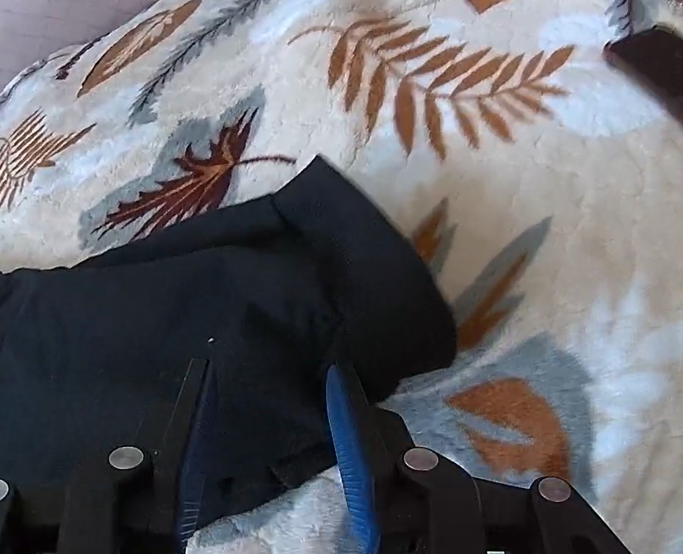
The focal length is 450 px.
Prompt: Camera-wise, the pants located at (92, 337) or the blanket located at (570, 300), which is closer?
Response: the blanket

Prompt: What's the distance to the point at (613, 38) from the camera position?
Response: 235 mm

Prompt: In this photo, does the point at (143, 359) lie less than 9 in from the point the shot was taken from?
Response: yes

